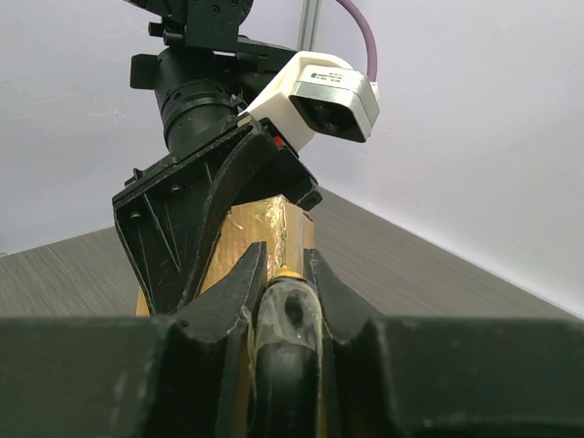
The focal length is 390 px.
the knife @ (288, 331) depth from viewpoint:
0.084 m
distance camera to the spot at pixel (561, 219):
0.623 m
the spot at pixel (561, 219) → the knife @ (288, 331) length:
0.698 m
